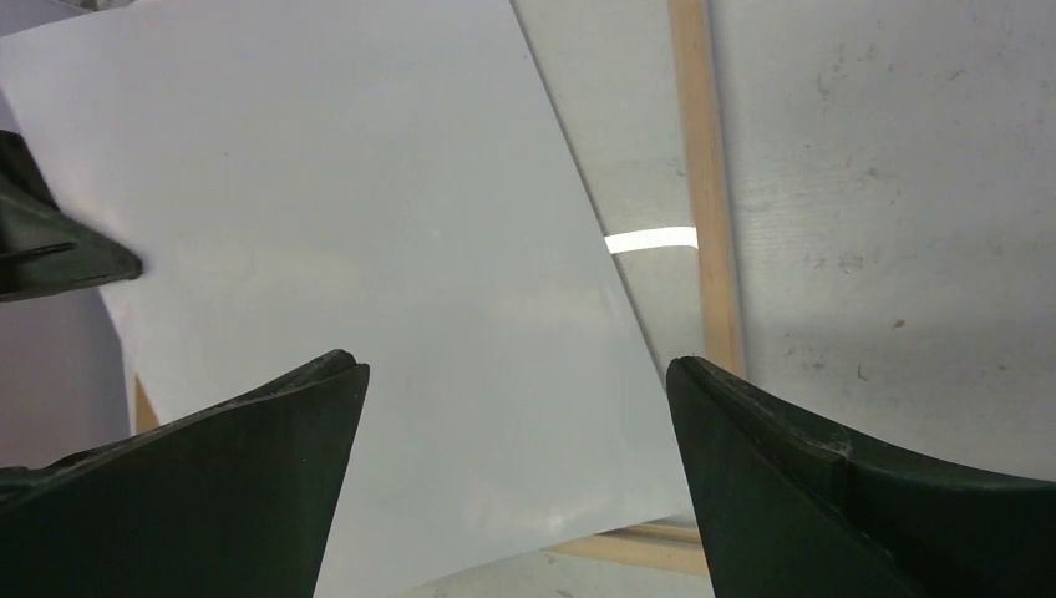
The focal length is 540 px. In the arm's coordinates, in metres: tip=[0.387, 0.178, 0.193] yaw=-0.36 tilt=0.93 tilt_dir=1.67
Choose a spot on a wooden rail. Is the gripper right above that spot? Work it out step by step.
Wooden rail: at (704, 187)
Spot straight below the gripper: (683, 311)
Gap right in the image ≈ 0.010 m
Gap up in the image ≈ 0.069 m
Image right, in the arm's axes = (cos(yaw), sin(yaw)) = (cos(-0.36), sin(-0.36)) = (0.936, -0.352)
Image up, in the arm's axes = (-sin(yaw), cos(yaw)) = (0.352, 0.936)
Move = gap right × image right + gap up × image up = 0.010 × (0.936, -0.352) + 0.069 × (0.352, 0.936) = (0.034, 0.061) m
Goal = tip + move = (0.387, 0.178) + (0.034, 0.061) = (0.421, 0.239) m
Distance to move = √(0.034² + 0.061²) = 0.070 m
Lined up (within 0.02 m)? 0.070 ≥ 0.02, so no
